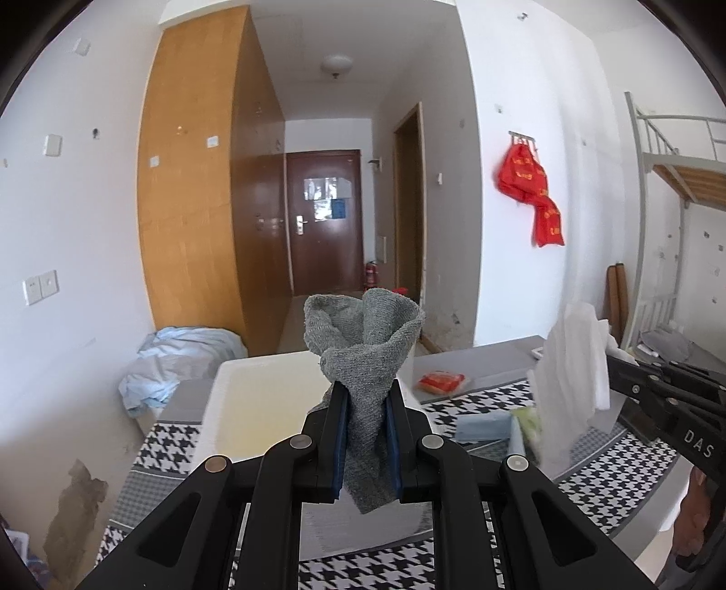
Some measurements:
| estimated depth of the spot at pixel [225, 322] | 4.5 feet. |
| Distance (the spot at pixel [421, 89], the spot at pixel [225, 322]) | 7.2 feet. |
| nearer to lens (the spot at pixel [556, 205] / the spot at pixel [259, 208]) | The spot at pixel [556, 205]. |
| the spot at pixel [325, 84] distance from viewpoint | 7.0 feet. |
